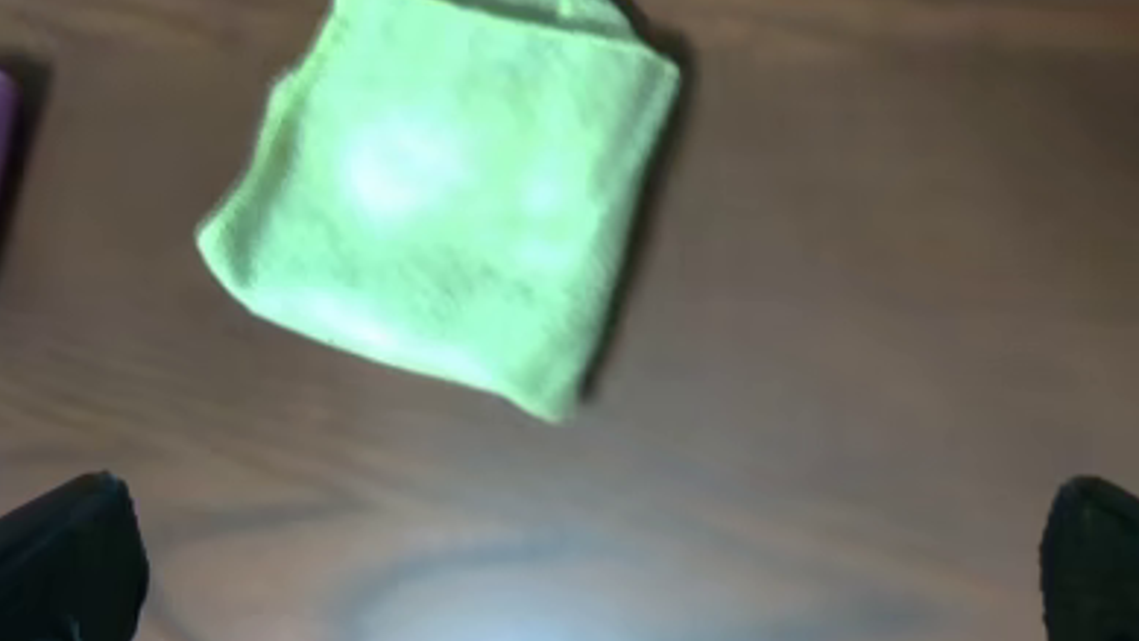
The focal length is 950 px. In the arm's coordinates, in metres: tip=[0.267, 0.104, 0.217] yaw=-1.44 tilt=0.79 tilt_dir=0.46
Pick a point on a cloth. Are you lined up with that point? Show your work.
Cloth: pixel (414, 232)
Spot straight below the gripper: (803, 519)
Gap right in the image ≈ -0.127 m
Gap up in the image ≈ 0.097 m
Image right, in the arm's axes = (cos(yaw), sin(yaw)) = (cos(-1.44), sin(-1.44)) = (0.130, -0.991)
Image up, in the arm's axes = (-sin(yaw), cos(yaw)) = (0.991, 0.130)
Move = gap right · image right + gap up · image up = -0.127 · (0.130, -0.991) + 0.097 · (0.991, 0.130) = (0.080, 0.138) m
New position = tip + move = (0.267, 0.104) + (0.080, 0.138) = (0.347, 0.242) m
Distance to move = √(0.080² + 0.138²) = 0.160 m
Lined up (within 0.02 m)? 0.160 ≥ 0.02, so no
